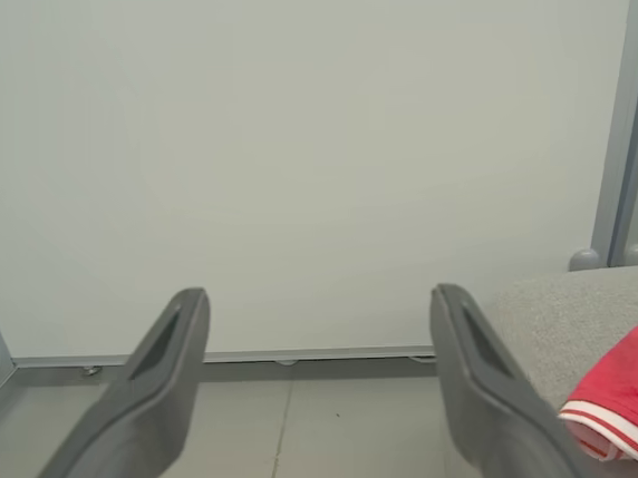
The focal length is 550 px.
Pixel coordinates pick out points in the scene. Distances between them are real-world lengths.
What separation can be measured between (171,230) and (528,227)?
0.519 metres

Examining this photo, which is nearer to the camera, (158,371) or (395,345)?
(158,371)

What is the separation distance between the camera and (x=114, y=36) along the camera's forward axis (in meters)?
0.686

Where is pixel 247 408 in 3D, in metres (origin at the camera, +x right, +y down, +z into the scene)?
(-0.119, 0.281, 0.890)

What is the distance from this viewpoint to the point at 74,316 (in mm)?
878

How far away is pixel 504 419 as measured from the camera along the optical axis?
76 mm

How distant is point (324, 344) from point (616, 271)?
476 millimetres

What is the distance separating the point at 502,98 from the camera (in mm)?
708

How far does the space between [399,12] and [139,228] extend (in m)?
0.467

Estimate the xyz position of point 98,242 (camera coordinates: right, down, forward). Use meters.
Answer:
(-0.332, 0.006, 0.816)

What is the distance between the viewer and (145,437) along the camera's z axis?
0.257 ft

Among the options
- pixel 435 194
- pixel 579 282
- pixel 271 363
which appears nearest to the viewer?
pixel 579 282

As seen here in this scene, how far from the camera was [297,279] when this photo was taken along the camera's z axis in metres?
0.832

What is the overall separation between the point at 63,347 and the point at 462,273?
0.667 m

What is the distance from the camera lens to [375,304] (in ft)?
2.792

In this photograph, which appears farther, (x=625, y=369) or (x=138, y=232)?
(x=138, y=232)

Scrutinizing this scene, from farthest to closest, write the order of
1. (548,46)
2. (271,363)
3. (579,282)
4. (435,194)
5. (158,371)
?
(271,363), (435,194), (548,46), (579,282), (158,371)

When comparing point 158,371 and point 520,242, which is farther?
point 520,242

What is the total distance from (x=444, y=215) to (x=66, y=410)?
0.700m

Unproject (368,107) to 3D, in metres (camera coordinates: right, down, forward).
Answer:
(0.065, -0.172, 0.717)

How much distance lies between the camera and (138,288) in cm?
84.8

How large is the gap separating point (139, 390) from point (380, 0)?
0.665m

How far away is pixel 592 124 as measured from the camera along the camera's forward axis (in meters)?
0.719
